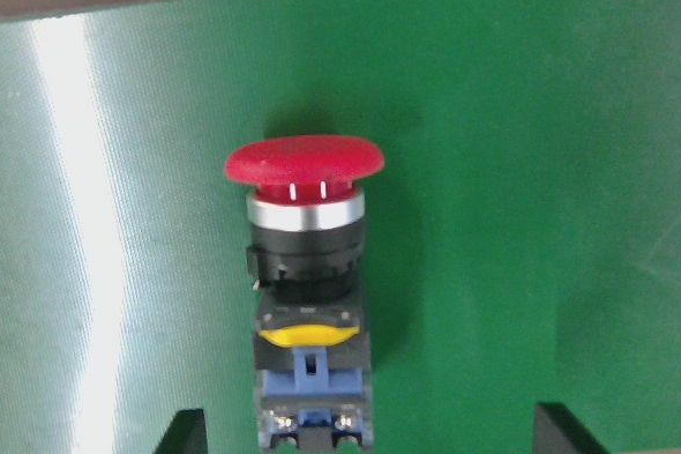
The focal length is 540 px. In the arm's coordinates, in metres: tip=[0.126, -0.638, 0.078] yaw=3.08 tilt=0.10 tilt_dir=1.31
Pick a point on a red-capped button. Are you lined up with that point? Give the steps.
Red-capped button: at (309, 168)
Where the gripper would land: (364, 402)
Error right in the picture ≈ -0.014 m
Error up in the picture ≈ 0.076 m
Picture right, in the arm's axes = (cos(yaw), sin(yaw)) = (cos(3.08), sin(3.08)) = (-0.998, 0.062)
Picture up, in the arm's axes = (-sin(yaw), cos(yaw)) = (-0.062, -0.998)
Move = error right · picture right + error up · picture up = -0.014 · (-0.998, 0.062) + 0.076 · (-0.062, -0.998) = (0.009, -0.077) m
Goal = tip + move = (0.126, -0.638) + (0.009, -0.077) = (0.135, -0.715) m
Length of the move = √(0.009² + (-0.077)²) = 0.078 m
Lined up (within 0.02 m)? 0.078 ≥ 0.02, so no
